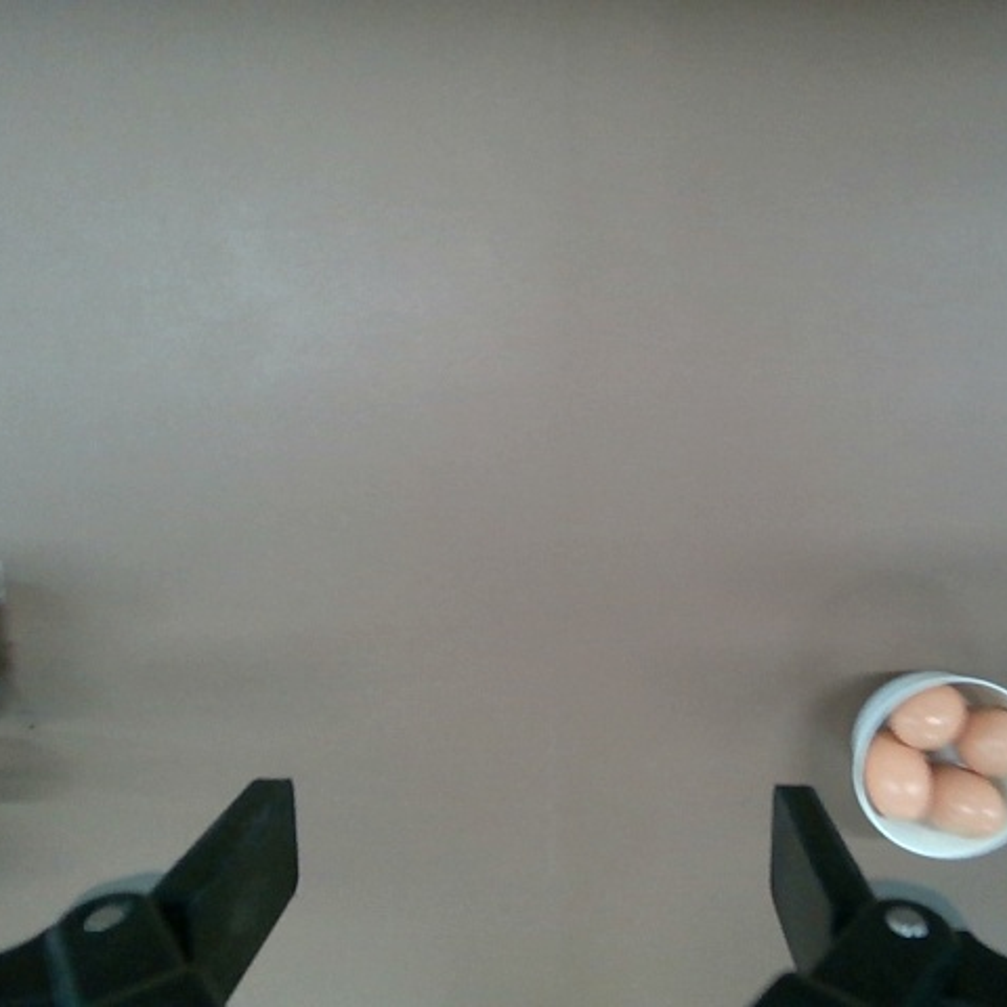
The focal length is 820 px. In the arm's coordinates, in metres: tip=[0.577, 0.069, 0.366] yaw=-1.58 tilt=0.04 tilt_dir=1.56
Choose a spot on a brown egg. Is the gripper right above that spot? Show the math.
Brown egg: pixel (997, 743)
Spot straight below the gripper: (593, 533)
Gap right in the image ≈ 0.250 m
Gap up in the image ≈ -0.126 m
Image right, in the arm's axes = (cos(yaw), sin(yaw)) = (cos(-1.58), sin(-1.58)) = (-0.009, -1.000)
Image up, in the arm's axes = (-sin(yaw), cos(yaw)) = (1.000, -0.009)
Move = gap right × image right + gap up × image up = 0.250 × (-0.009, -1.000) + (-0.126) × (1.000, -0.009) = (-0.128, -0.249) m
New position = tip + move = (0.577, 0.069) + (-0.128, -0.249) = (0.449, -0.180) m
Length of the move = √((-0.128)² + (-0.249)²) = 0.280 m
Lined up (within 0.02 m)? 0.280 ≥ 0.02, so no
